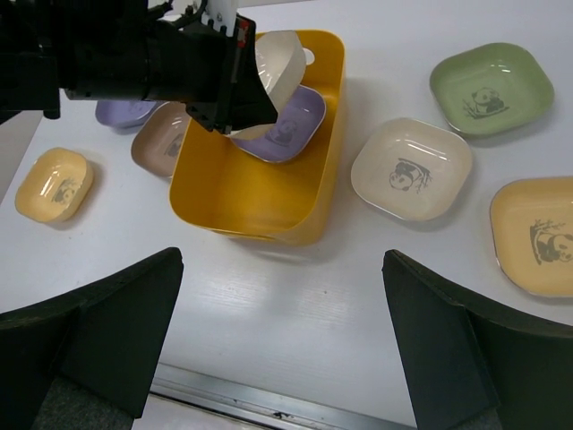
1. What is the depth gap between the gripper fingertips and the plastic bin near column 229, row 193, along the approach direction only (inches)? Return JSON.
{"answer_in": 12.3}
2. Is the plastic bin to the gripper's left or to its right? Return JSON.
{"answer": "left"}
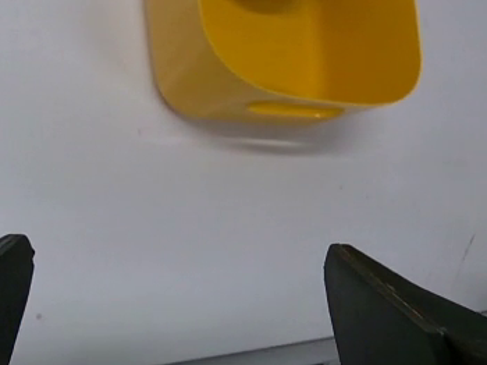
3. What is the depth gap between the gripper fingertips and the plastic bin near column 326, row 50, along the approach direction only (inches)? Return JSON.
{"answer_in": 14.4}
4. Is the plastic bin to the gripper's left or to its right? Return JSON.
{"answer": "right"}
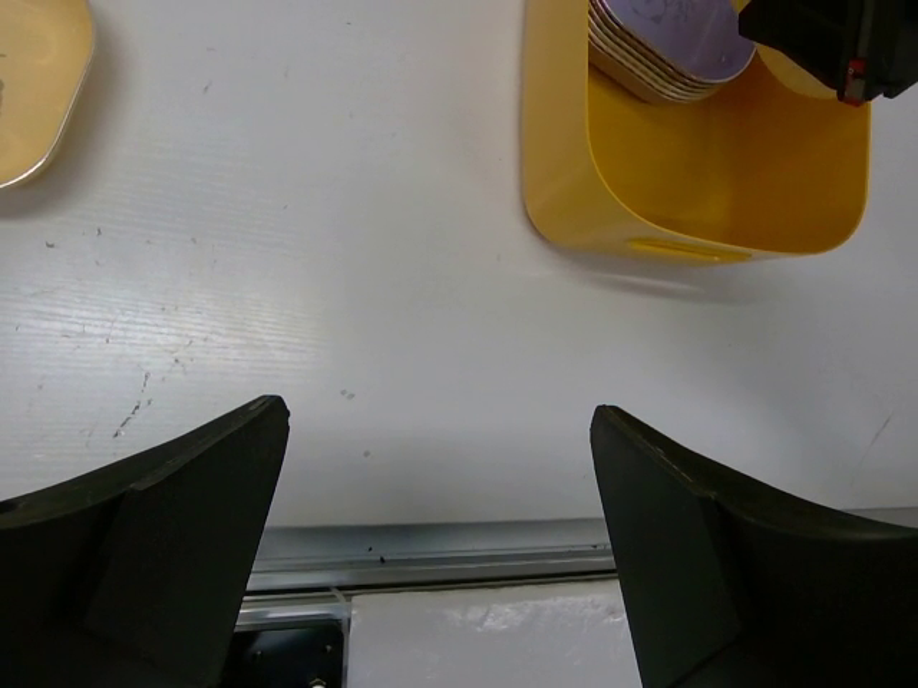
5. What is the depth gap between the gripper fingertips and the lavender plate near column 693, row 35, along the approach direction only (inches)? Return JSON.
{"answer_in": 14.8}
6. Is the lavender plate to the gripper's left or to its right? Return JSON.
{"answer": "right"}
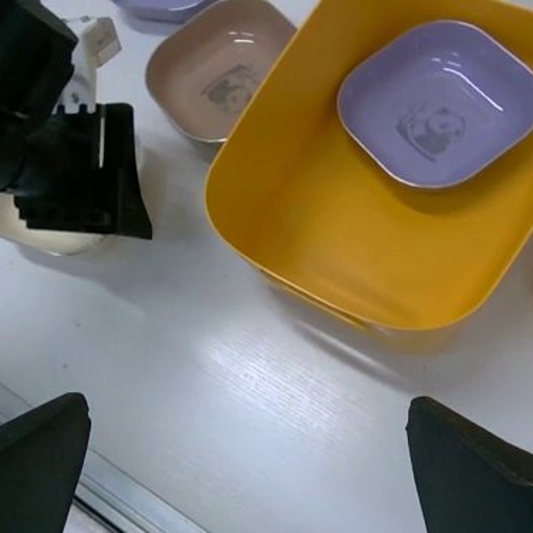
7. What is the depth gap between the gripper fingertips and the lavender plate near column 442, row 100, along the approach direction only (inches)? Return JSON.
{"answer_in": 15.0}
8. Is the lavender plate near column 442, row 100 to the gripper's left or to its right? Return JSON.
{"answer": "right"}
